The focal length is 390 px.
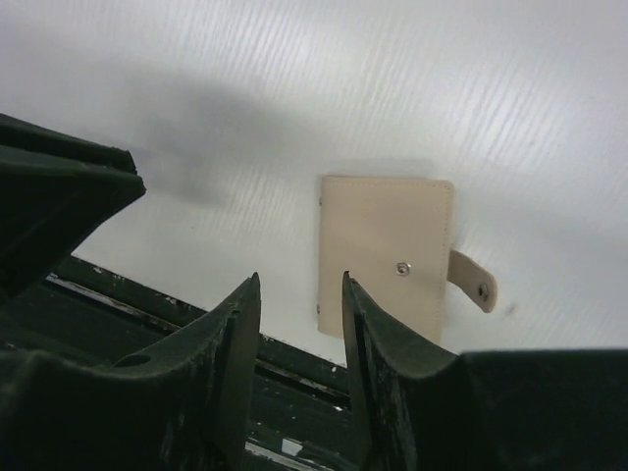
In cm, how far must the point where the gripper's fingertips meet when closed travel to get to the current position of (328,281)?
10.0

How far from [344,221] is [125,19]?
184 millimetres

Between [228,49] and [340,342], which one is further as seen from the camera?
[340,342]

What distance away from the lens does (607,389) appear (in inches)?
1.25

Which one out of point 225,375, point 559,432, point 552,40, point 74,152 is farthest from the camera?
point 552,40

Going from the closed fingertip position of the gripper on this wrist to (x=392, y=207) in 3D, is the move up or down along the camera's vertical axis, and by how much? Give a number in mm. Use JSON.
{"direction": "up", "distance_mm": 37}

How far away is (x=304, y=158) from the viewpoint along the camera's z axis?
24.2 cm

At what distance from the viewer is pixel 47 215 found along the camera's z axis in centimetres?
16.2

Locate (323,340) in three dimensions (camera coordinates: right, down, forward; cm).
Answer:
(0.5, 7.4, 27.4)

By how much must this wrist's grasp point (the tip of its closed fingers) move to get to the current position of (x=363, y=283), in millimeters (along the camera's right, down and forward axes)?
(35, 8, 87)

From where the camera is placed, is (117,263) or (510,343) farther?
(117,263)

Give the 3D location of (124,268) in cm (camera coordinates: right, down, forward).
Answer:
(-14.1, 2.2, 28.0)

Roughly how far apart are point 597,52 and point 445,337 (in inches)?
7.41

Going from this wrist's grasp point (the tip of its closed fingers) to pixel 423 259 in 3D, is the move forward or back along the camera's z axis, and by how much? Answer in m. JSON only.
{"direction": "forward", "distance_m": 0.072}

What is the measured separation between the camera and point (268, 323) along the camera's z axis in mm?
276

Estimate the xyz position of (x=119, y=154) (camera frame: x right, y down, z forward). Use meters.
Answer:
(-0.103, -0.043, 0.200)

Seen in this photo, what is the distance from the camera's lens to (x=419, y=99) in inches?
8.84

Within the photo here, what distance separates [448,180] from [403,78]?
2.60 inches

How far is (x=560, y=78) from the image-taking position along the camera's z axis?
212mm

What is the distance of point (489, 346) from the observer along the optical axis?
0.850ft

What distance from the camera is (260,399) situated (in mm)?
294

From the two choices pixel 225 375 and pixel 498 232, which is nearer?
pixel 225 375

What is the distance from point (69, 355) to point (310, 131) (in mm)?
259

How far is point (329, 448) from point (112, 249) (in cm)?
22.2

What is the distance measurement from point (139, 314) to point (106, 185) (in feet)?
0.458

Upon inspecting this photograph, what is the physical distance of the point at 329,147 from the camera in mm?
238

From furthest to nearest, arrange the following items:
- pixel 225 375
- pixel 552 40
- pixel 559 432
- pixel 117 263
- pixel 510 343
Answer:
1. pixel 117 263
2. pixel 510 343
3. pixel 552 40
4. pixel 225 375
5. pixel 559 432
